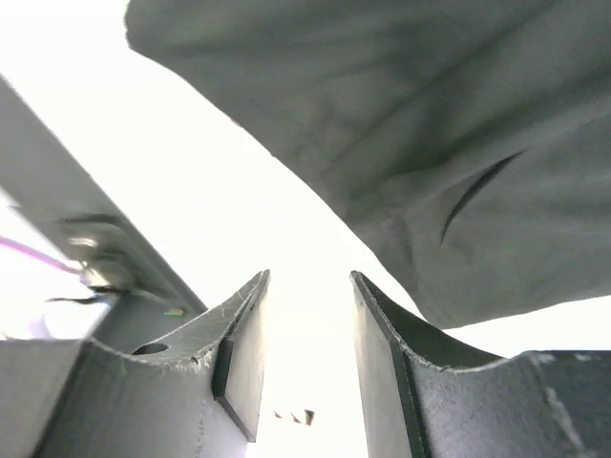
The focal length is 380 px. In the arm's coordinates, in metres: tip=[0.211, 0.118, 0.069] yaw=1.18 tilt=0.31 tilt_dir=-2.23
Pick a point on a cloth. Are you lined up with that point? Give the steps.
Cloth: pixel (430, 114)
Where the gripper would land: (344, 190)
Gap right in the picture ≈ 0.032 m
Gap up in the picture ≈ 0.048 m
Picture right, in the arm's axes = (cos(yaw), sin(yaw)) = (cos(1.18), sin(1.18)) = (0.381, 0.925)
Picture up, in the arm's axes = (-sin(yaw), cos(yaw)) = (-0.925, 0.381)
Move = gap right × picture right + gap up × picture up = 0.032 × (0.381, 0.925) + 0.048 × (-0.925, 0.381) = (-0.032, 0.048) m
Target = tip + move = (0.211, 0.118) + (-0.032, 0.048) = (0.179, 0.166) m
Distance to move = √((-0.032)² + 0.048²) = 0.058 m
Lined up (within 0.02 m)? 0.058 ≥ 0.02, so no
